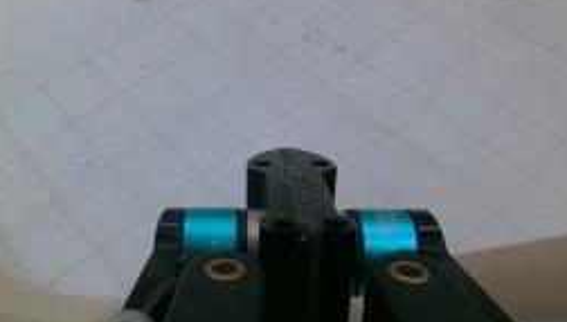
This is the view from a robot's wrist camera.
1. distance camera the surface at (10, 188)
15.1cm
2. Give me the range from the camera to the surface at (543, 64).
19.5cm
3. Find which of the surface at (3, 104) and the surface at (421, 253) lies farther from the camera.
the surface at (3, 104)
